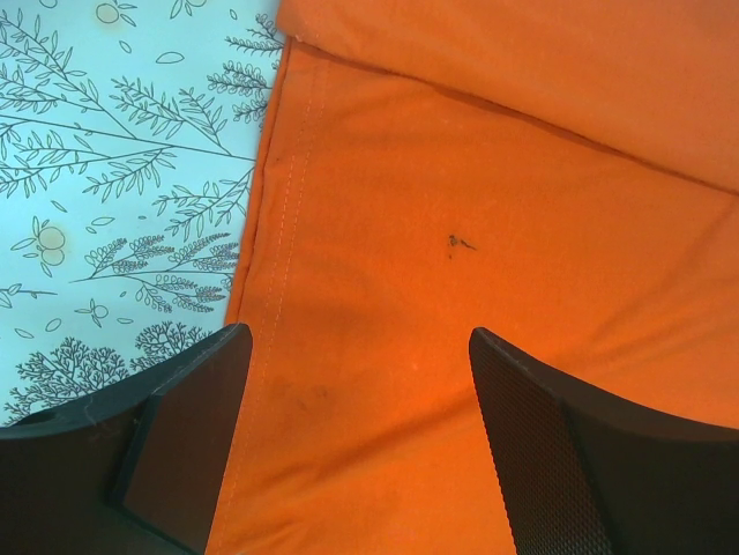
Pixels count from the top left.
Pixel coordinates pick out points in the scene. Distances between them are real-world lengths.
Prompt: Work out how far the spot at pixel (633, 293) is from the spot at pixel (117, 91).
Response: Approx. 27.2 cm.

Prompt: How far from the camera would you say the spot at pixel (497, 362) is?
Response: Approx. 11.8 cm.

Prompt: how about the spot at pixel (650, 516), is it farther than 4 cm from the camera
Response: Yes.

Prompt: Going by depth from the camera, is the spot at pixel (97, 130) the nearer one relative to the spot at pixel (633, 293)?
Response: Yes.

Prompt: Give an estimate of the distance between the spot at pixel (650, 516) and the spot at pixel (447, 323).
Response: Approx. 16.9 cm.

